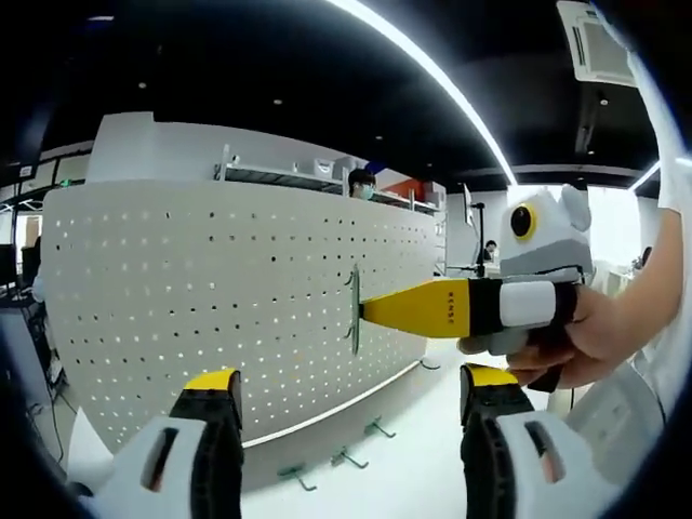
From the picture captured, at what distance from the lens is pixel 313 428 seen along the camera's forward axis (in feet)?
1.007

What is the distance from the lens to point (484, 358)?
1.679 ft

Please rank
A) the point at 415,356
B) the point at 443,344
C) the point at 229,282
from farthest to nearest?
the point at 443,344 > the point at 415,356 > the point at 229,282

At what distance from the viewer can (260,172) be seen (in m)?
2.136

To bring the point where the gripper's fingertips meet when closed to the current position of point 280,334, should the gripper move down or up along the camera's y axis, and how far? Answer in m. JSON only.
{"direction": "down", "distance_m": 0.042}

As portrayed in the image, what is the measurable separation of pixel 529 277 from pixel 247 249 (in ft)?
0.855

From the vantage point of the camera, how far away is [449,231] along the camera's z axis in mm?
4915

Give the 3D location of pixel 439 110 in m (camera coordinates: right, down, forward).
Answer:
(1.190, -2.016, 2.338)

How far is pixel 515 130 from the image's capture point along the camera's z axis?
235.6 centimetres

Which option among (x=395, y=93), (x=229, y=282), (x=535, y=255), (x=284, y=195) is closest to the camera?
(x=535, y=255)

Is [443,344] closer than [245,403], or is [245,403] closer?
[245,403]

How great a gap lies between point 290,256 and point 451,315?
228 millimetres

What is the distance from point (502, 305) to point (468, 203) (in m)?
2.149

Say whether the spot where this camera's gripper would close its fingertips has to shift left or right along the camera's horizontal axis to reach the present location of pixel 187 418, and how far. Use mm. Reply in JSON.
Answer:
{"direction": "left", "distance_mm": 56}

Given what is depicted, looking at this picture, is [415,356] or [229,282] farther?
[415,356]

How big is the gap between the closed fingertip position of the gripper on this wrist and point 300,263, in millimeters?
188

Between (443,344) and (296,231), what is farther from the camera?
(443,344)

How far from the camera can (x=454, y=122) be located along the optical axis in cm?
256.8

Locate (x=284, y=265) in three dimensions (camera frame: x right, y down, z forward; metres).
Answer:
(-0.080, 0.001, 0.279)

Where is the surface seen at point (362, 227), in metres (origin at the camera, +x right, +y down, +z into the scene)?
(0.022, -0.059, 0.363)

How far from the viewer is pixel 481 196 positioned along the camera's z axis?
15.660 feet

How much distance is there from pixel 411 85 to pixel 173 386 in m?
2.907

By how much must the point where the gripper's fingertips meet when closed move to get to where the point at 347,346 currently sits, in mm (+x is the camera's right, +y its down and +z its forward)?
(0, 86, 238)

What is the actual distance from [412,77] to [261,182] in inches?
83.34

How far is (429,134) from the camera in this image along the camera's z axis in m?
2.956

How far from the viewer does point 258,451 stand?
0.777 ft

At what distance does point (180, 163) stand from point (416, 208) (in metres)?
3.744
